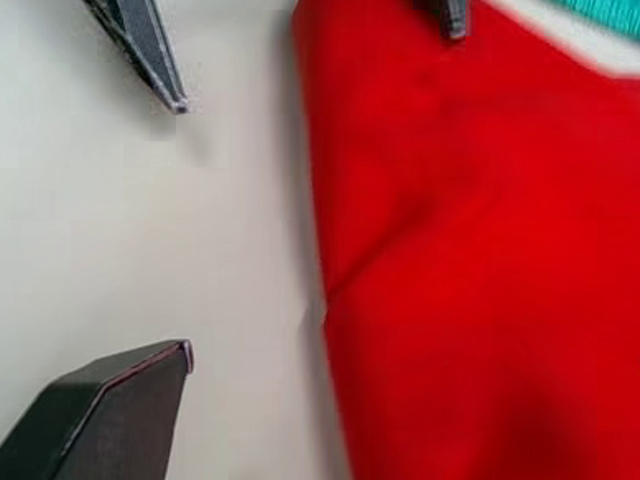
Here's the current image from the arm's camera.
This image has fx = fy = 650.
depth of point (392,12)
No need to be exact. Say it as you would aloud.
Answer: Nineteen centimetres.
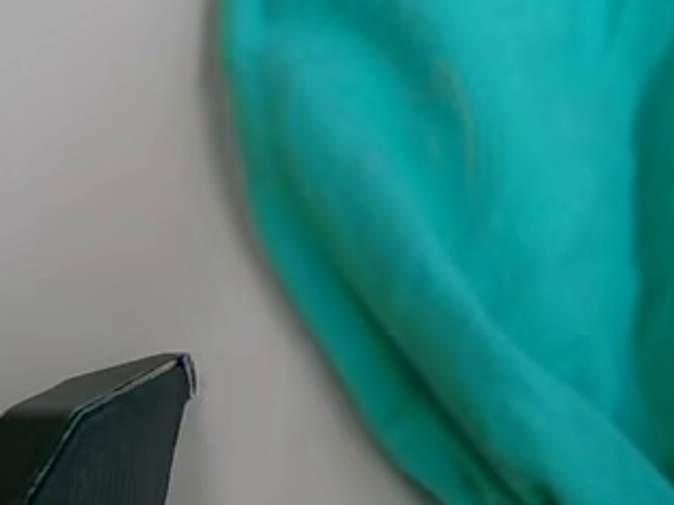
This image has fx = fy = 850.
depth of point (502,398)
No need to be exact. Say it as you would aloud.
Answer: Nine centimetres.
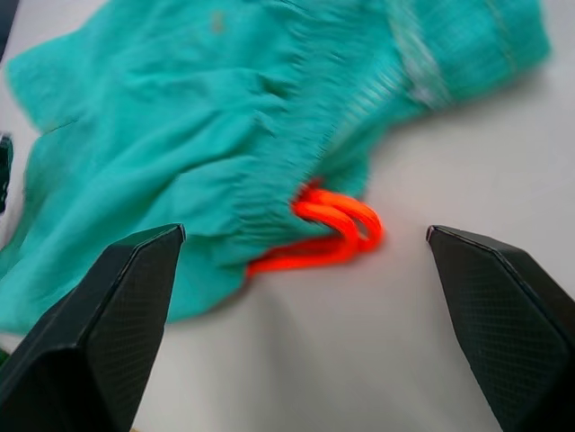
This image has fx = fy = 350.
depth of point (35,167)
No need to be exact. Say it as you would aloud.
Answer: Twenty-three centimetres.
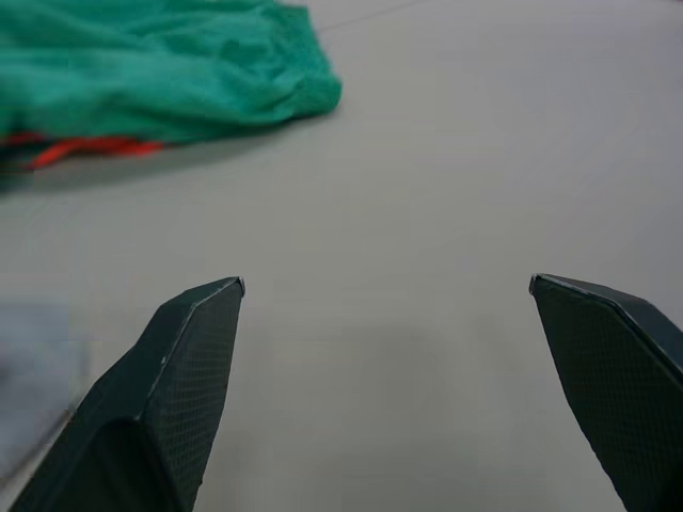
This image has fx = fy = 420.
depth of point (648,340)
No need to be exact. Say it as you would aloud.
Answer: Six centimetres.
